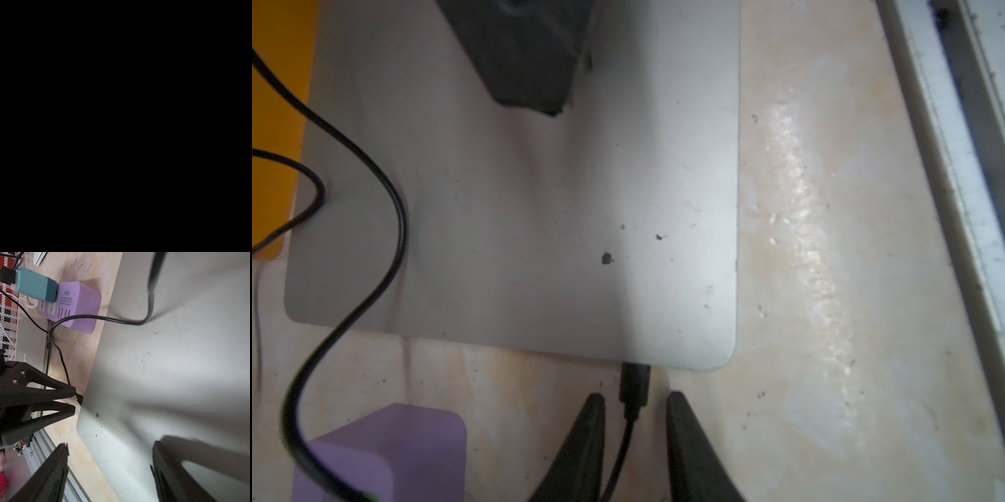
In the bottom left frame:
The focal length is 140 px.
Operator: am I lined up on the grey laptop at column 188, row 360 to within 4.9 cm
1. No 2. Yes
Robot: 1.
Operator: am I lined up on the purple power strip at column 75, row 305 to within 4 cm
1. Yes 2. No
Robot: 2.
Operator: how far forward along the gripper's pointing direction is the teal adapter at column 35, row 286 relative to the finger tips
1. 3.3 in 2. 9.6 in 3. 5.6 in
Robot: 3.
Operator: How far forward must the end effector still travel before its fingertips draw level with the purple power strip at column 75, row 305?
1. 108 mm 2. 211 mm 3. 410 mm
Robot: 1.
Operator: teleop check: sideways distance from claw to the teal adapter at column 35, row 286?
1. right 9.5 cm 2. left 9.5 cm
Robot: 2.
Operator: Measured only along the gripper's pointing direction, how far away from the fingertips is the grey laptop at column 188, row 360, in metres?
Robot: 0.015 m
